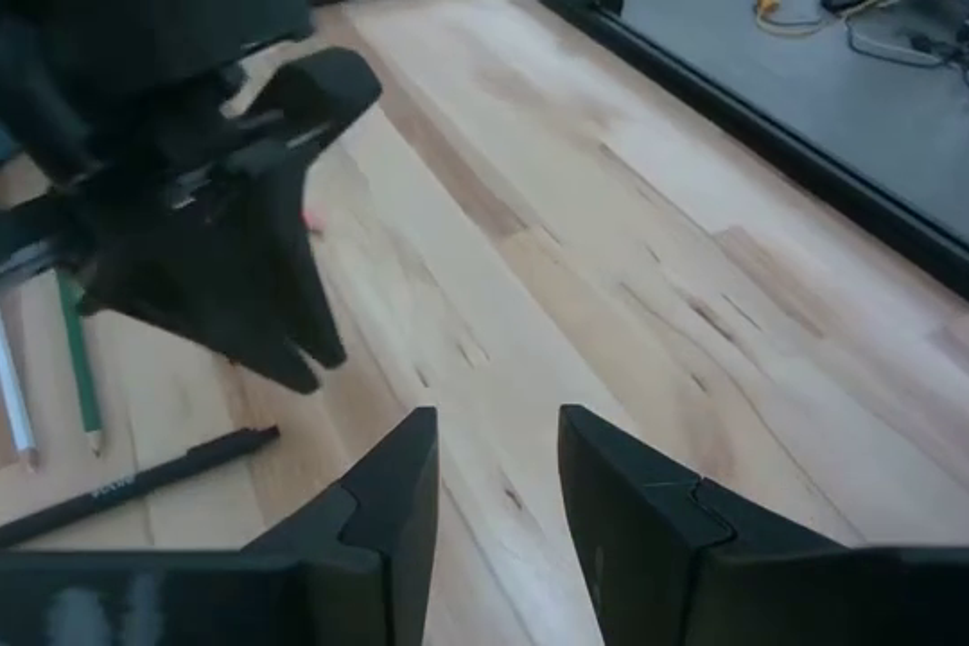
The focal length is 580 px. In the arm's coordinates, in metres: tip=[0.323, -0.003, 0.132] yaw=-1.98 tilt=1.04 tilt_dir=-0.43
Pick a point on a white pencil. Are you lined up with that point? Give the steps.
White pencil: at (4, 386)
Going straight down, the gripper lands at: (459, 615)
Offset right in the picture: about -0.225 m
Offset up in the picture: about 0.102 m
Picture right, in the arm's axes = (cos(yaw), sin(yaw)) = (cos(-1.98), sin(-1.98)) = (-0.398, -0.917)
Picture up, in the arm's axes = (-sin(yaw), cos(yaw)) = (0.917, -0.398)
Move = offset right * picture right + offset up * picture up = -0.225 * (-0.398, -0.917) + 0.102 * (0.917, -0.398) = (0.183, 0.166) m
Target = tip + move = (0.323, -0.003) + (0.183, 0.166) = (0.506, 0.163) m
Length of the move = sqrt(0.183^2 + 0.166^2) = 0.247 m
Lined up (within 0.02 m)? 0.247 >= 0.02, so no
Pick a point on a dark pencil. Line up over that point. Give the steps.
Dark pencil: at (239, 442)
Going straight down, the gripper lands at: (459, 615)
Offset right in the picture: about -0.101 m
Offset up in the picture: about 0.072 m
Picture right, in the arm's axes = (cos(yaw), sin(yaw)) = (cos(-1.98), sin(-1.98)) = (-0.398, -0.917)
Picture up, in the arm's axes = (-sin(yaw), cos(yaw)) = (0.917, -0.398)
Move = offset right * picture right + offset up * picture up = -0.101 * (-0.398, -0.917) + 0.072 * (0.917, -0.398) = (0.106, 0.064) m
Target = tip + move = (0.323, -0.003) + (0.106, 0.064) = (0.429, 0.061) m
Length of the move = sqrt(0.106^2 + 0.064^2) = 0.124 m
Lined up already (within 0.02 m)? 0.124 >= 0.02, so no
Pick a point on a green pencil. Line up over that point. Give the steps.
Green pencil: at (76, 338)
Going straight down, the gripper lands at: (459, 615)
Offset right in the picture: about -0.203 m
Offset up in the picture: about 0.134 m
Picture right, in the arm's axes = (cos(yaw), sin(yaw)) = (cos(-1.98), sin(-1.98)) = (-0.398, -0.917)
Picture up, in the arm's axes = (-sin(yaw), cos(yaw)) = (0.917, -0.398)
Move = offset right * picture right + offset up * picture up = -0.203 * (-0.398, -0.917) + 0.134 * (0.917, -0.398) = (0.204, 0.133) m
Target = tip + move = (0.323, -0.003) + (0.204, 0.133) = (0.527, 0.130) m
Length of the move = sqrt(0.204^2 + 0.133^2) = 0.244 m
Lined up already (within 0.02 m)? 0.244 >= 0.02, so no
